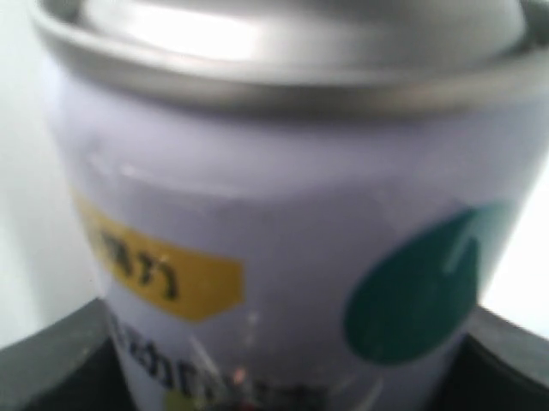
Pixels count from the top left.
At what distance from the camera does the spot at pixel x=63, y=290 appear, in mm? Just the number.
699
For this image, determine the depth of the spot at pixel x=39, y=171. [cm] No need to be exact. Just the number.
61
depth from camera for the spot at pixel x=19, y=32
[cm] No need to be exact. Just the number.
53
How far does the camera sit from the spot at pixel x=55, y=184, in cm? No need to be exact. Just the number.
62
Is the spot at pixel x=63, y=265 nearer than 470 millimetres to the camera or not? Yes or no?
No
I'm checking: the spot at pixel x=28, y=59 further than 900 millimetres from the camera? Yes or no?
No
